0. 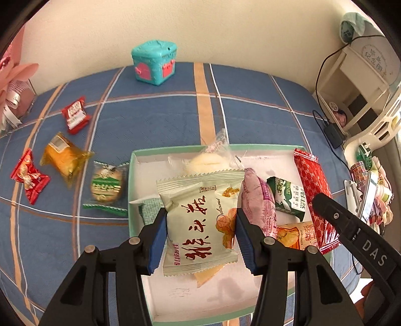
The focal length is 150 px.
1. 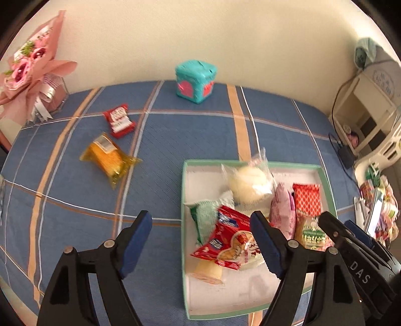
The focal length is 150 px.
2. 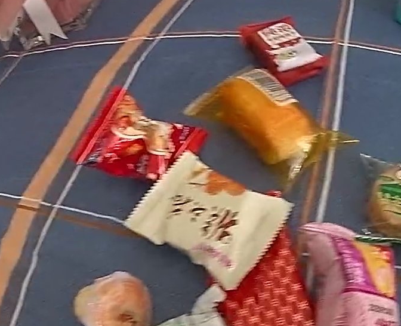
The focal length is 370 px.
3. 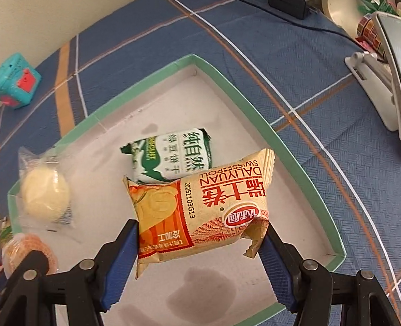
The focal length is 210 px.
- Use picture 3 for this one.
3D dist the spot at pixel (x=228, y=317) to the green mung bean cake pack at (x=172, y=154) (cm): 14.4
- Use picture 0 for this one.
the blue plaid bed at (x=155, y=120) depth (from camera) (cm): 24.6
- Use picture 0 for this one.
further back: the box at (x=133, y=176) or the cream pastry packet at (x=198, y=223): box
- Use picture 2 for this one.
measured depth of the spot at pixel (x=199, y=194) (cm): 22.4
